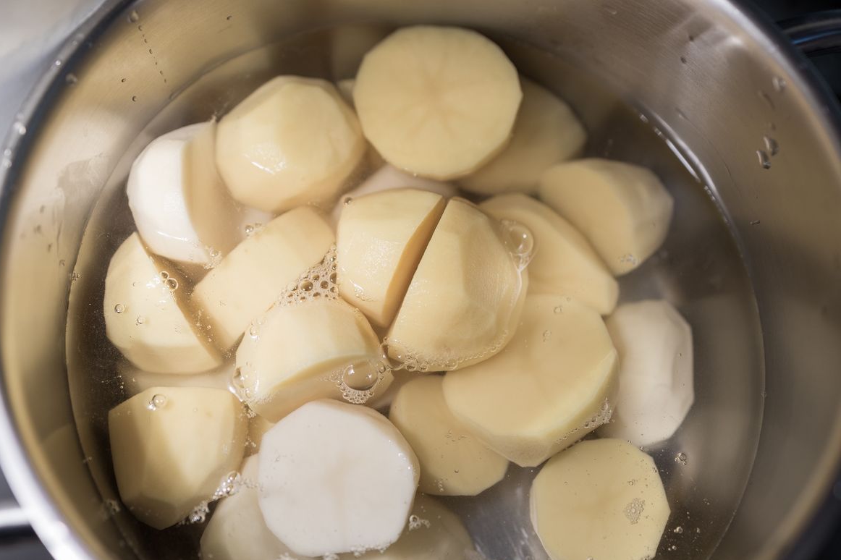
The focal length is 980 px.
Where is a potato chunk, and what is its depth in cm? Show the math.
Position in the image: (539, 383)
Endpoints: (478, 438), (603, 326)
Span in pixels = sqrt((603 - 478)^2 + (438 - 326)^2) = 168 px
Real span: about 5.2 cm
Distance = focal length * real span / span in pixels = 980 * 5.2 / 168 = 30.3 cm
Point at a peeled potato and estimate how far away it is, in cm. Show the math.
Position in the image: (459, 297)
Endpoints: (430, 370), (489, 218)
Span in pixels = sqrt((489 - 430)^2 + (370 - 218)^2) = 163 px
Real span: about 5.0 cm
Distance = focal length * real span / span in pixels = 980 * 5.0 / 163 = 30.1 cm
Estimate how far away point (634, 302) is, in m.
0.331
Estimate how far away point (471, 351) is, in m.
0.303
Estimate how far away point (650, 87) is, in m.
0.347
